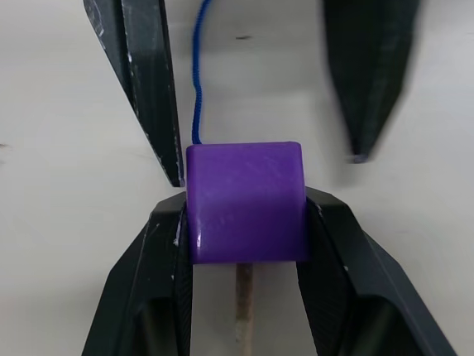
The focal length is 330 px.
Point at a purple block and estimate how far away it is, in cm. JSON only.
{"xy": [246, 199], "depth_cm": 7.8}
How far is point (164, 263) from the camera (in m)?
0.064
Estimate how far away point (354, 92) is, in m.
0.076
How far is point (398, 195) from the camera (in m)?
0.100
